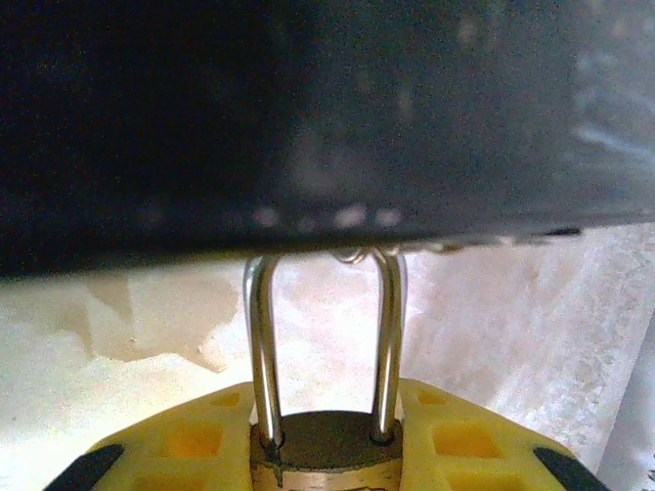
Could you estimate how much farther the surface at (514, 361) is from the camera than the surface at (237, 397)? Reply in plain English.
172 mm behind.
What's the additional depth of the surface at (408, 339) compared with the surface at (385, 412)? Reply in plain English.
99 mm more distance.
Depth of the stiff padlock at (325, 458) from the viewer? Reply in plain English.
74 mm, roughly.
ok so the surface at (446, 422) and the surface at (140, 373), which one is further away from the camera in this shot
Reply in plain English.
The surface at (140, 373) lies farther out.
Distance of the surface at (79, 347) from camera < 70 mm?
No.
How much is the distance from the surface at (79, 347) to the stiff padlock at (325, 458)? Reply in plain English.
That's roughly 60 mm.
The surface at (385, 412) to the surface at (408, 339), how far? Reply in plain English.
Just about 103 mm.
